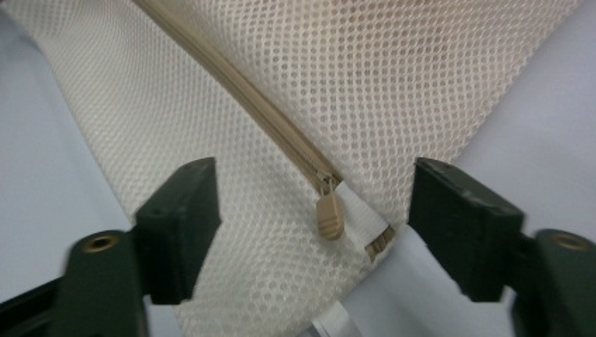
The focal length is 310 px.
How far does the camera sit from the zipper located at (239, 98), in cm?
The camera is 13.3 cm from the zipper located at (239, 98).

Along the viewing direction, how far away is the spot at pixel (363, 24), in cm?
Estimated at 11.6 cm.

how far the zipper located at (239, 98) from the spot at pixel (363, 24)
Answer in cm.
5.9 cm

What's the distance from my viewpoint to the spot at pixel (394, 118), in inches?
Its depth is about 4.5 in.

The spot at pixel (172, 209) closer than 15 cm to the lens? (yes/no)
yes

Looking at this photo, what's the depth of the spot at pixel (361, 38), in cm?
11.8 cm, roughly.

